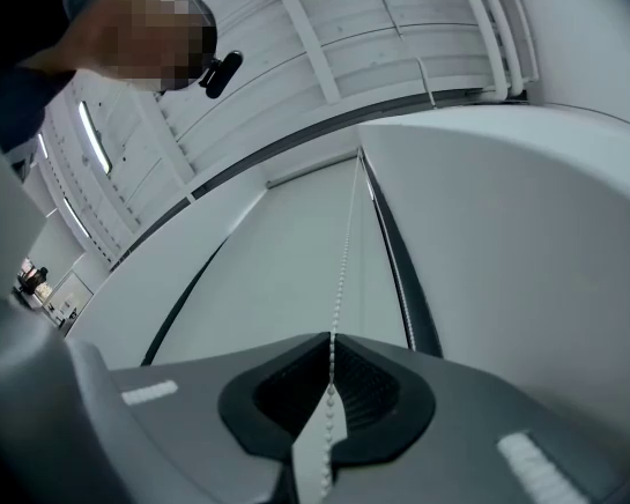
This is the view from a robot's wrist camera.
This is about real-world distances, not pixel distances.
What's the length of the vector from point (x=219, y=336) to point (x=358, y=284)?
Close to 13.1 inches.
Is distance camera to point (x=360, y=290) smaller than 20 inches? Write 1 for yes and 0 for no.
1
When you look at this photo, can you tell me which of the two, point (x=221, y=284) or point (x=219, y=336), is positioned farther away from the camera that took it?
It's point (x=221, y=284).
